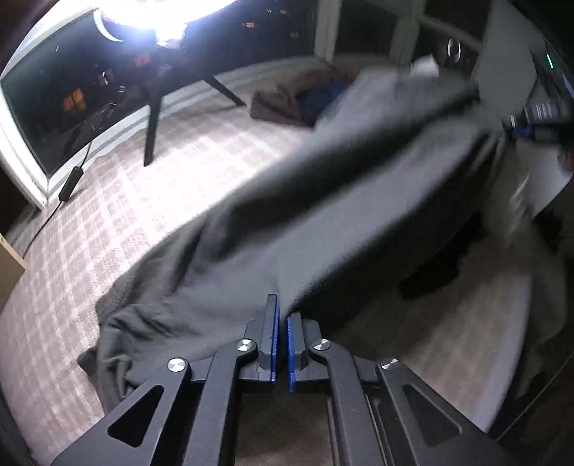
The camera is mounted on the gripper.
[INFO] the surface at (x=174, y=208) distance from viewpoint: 0.221 meters
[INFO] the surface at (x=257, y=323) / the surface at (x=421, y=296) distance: 0.170 meters
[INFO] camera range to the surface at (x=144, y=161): 0.257 meters
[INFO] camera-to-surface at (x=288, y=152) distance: 0.270 meters
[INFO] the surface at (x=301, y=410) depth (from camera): 0.134 meters
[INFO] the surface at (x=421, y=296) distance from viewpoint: 0.181 meters
